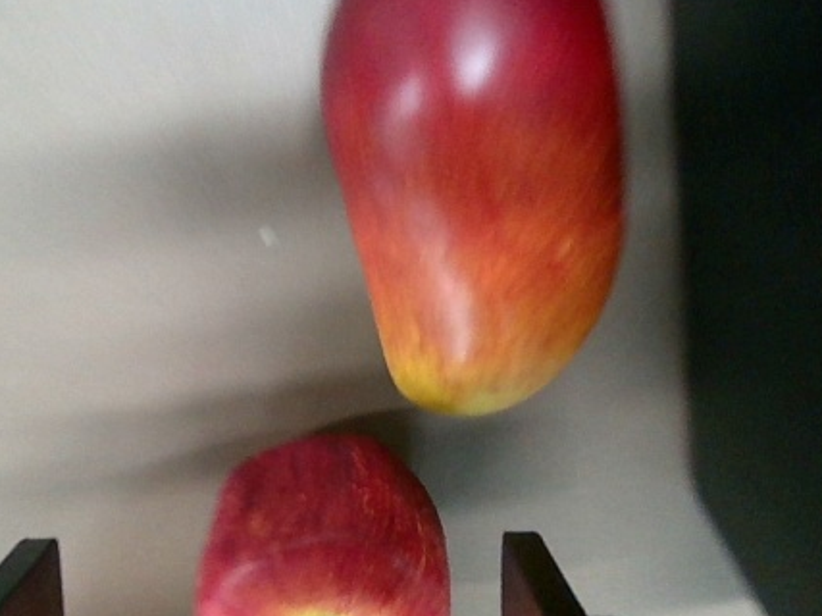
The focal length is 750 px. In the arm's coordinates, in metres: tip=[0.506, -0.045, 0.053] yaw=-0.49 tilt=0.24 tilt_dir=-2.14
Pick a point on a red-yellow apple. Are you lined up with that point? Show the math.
Red-yellow apple: at (324, 593)
Going straight down, the gripper lands at: (290, 511)
Offset right in the image ≈ 0.008 m
Offset up in the image ≈ -0.013 m
Image right, in the arm's axes = (cos(yaw), sin(yaw)) = (cos(-0.49), sin(-0.49)) = (0.882, -0.471)
Image up, in the arm's axes = (-sin(yaw), cos(yaw)) = (0.471, 0.882)
Move = offset right * image right + offset up * image up = 0.008 * (0.882, -0.471) + (-0.013) * (0.471, 0.882) = (0.001, -0.015) m
Target = tip + move = (0.506, -0.045) + (0.001, -0.015) = (0.507, -0.060) m
Length of the move = sqrt(0.001^2 + (-0.015)^2) = 0.015 m
Lined up (within 0.02 m)? 0.015 < 0.02, so yes
